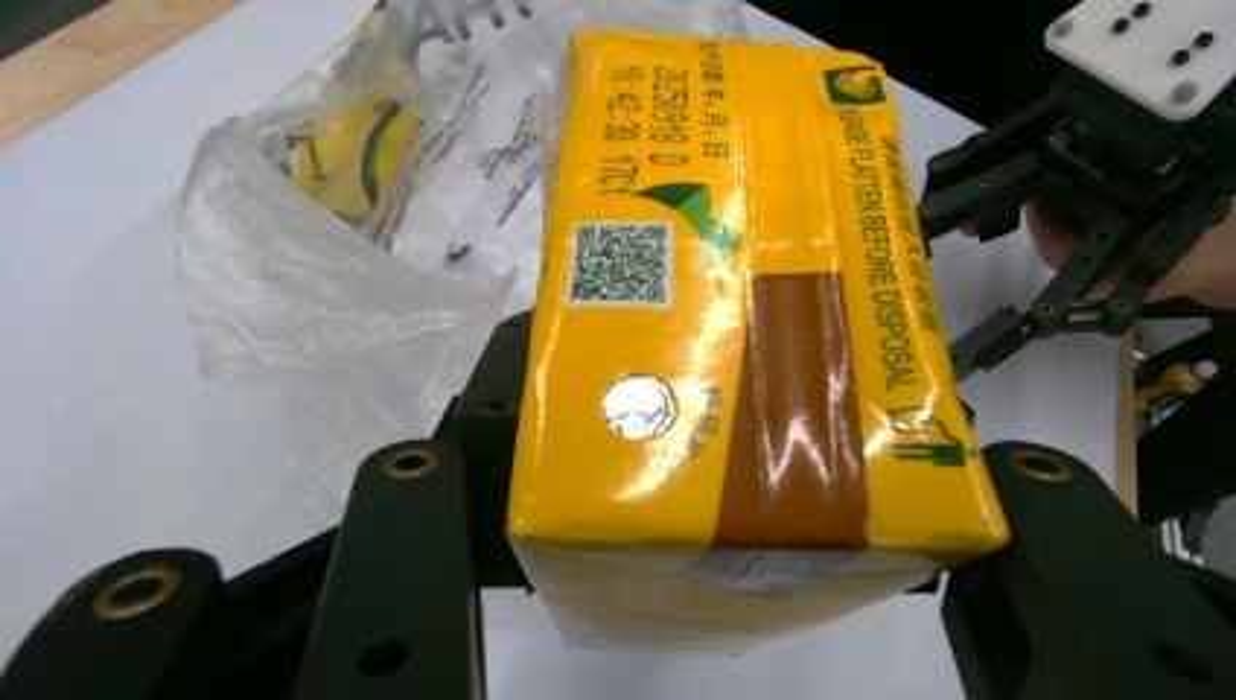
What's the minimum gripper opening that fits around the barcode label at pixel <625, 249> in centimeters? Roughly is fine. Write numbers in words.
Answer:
one centimetre
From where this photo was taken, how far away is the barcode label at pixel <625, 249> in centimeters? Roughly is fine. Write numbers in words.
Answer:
seven centimetres
